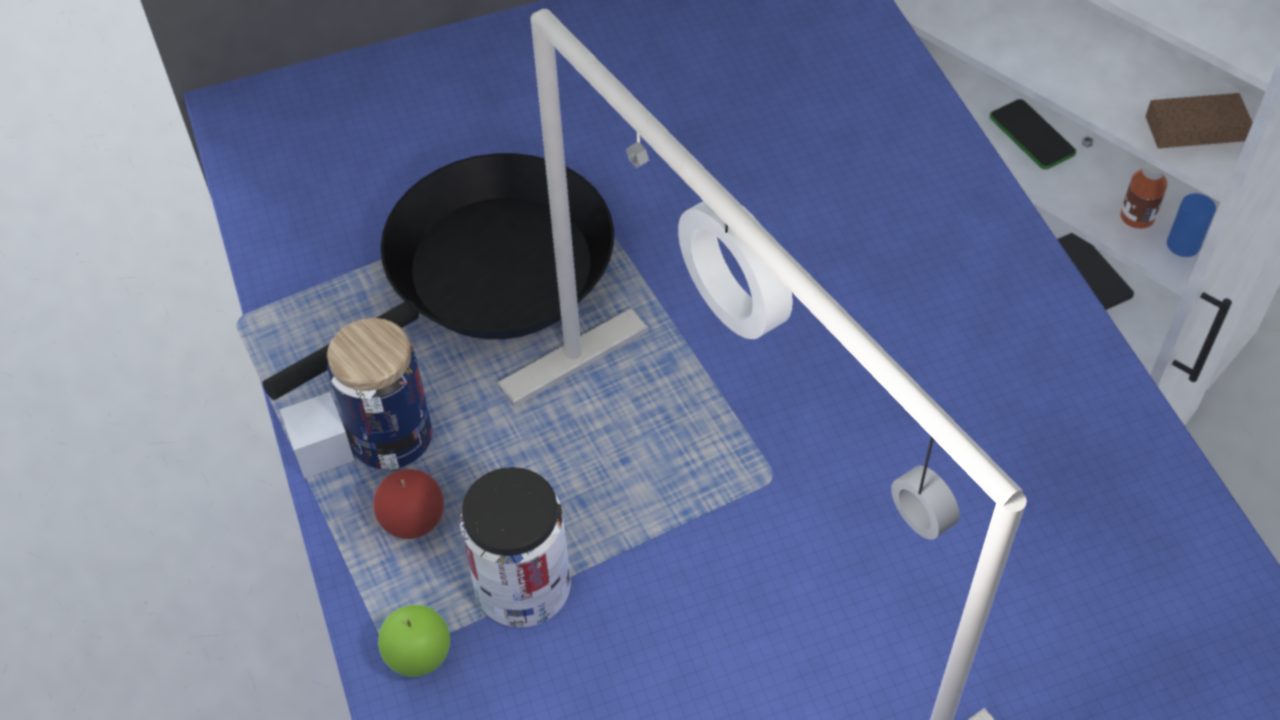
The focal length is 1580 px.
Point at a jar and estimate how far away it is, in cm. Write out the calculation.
Pixel: (379, 393)
Opposite edges: (339, 406), (420, 381)
Size in the image = sqrt((420 - 339)**2 + (406 - 381)**2) = 85 px
Actual size ~ 7.6 cm
Depth = focal length * actual size / size in the image = 1580 * 7.6 / 85 = 141.3 cm
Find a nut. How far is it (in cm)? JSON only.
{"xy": [637, 154], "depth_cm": 117.4}
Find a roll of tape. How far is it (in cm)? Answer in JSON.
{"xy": [722, 283], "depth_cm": 120.9}
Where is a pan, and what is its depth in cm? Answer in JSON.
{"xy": [481, 253], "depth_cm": 166.5}
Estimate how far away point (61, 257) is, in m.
2.733
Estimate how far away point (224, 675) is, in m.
2.263
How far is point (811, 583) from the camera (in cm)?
143.3
